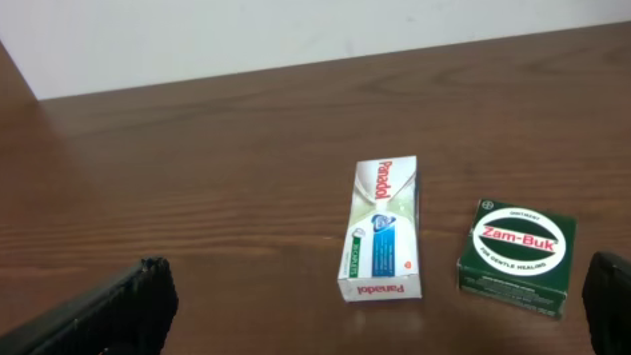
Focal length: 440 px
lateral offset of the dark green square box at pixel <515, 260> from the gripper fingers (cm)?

right by 8.9 centimeters

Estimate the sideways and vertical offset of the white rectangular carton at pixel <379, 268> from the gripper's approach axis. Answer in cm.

right by 0.8 centimeters, down by 12.7 centimeters

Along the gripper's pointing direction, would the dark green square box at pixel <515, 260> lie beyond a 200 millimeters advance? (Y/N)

N

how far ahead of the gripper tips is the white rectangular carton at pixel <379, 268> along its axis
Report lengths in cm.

13.1 centimeters

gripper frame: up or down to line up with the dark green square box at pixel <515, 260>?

down

